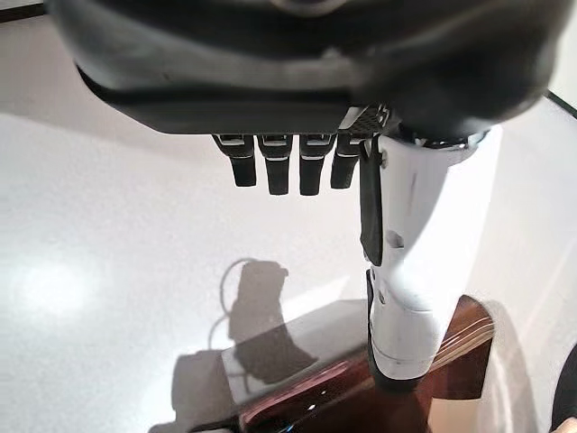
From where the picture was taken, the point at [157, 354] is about fifty-two centimetres away.
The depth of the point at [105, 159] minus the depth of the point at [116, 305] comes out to twelve centimetres.
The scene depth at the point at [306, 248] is sixty-seven centimetres.
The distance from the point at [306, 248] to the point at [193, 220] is twenty-six centimetres.
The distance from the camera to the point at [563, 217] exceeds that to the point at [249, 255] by twenty-four centimetres.
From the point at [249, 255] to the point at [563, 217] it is ninety-four centimetres.
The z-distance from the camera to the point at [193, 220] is sixty-four centimetres.
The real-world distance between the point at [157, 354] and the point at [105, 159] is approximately forty-three centimetres.
